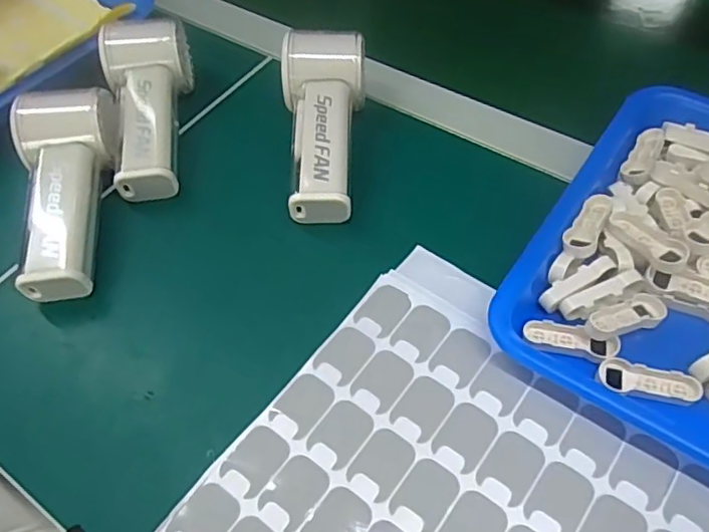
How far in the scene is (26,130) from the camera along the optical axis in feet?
1.279

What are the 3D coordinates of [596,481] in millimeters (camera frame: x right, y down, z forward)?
(119, 106, 289)

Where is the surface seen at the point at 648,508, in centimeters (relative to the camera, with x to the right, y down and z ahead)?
(14.0, 11.5, 28.0)

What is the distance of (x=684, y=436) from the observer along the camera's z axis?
0.974ft

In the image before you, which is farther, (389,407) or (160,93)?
(160,93)

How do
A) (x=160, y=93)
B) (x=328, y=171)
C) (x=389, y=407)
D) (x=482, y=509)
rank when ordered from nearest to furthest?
(x=482, y=509) → (x=389, y=407) → (x=328, y=171) → (x=160, y=93)

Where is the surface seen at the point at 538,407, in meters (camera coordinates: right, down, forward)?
(0.097, 0.074, 0.310)

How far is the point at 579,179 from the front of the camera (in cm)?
37.2

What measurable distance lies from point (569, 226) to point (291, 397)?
19.3cm

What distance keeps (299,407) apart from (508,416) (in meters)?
0.111

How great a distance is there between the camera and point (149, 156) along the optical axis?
0.404 meters

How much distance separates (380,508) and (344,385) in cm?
6.6

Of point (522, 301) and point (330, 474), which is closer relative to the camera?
point (330, 474)

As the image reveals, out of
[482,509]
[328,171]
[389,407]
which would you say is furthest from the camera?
[328,171]

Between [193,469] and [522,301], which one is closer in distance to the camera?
[193,469]

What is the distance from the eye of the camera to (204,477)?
0.301 metres

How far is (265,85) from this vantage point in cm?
47.7

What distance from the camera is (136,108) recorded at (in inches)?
16.73

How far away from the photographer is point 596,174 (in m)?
0.378

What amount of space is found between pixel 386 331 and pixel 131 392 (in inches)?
5.81

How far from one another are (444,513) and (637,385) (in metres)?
0.125

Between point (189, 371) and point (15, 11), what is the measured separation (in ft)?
1.441

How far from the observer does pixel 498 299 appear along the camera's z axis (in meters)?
0.328
